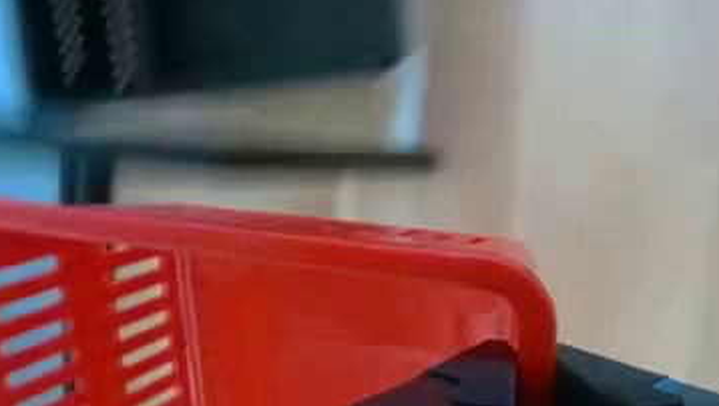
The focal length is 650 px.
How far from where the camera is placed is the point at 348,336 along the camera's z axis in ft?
0.571

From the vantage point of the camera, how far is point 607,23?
0.313 meters

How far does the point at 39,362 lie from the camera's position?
154 millimetres

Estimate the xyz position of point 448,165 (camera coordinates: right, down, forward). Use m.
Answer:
(0.048, -0.019, 0.345)

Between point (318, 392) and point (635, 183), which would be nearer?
point (318, 392)

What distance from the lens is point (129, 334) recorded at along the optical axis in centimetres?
16.9

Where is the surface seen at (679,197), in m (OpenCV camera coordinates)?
(0.155, -0.003, 0.297)

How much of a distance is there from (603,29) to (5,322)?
278mm

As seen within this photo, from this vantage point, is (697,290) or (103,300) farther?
(697,290)

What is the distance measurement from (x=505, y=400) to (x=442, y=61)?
298 millimetres

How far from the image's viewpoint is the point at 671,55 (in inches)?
11.82

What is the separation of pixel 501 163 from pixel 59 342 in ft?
0.761

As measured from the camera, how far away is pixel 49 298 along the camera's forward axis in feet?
0.509

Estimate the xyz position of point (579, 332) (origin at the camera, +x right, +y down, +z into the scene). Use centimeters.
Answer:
(11.2, 6.6, 31.6)

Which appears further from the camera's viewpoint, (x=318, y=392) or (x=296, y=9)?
(x=296, y=9)

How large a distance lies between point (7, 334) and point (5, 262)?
0.051 ft

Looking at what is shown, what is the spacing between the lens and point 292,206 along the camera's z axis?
0.380m

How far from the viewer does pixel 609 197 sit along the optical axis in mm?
311

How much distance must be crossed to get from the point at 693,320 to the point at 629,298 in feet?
0.107

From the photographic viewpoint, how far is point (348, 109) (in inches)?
14.40

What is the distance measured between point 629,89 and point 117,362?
256mm
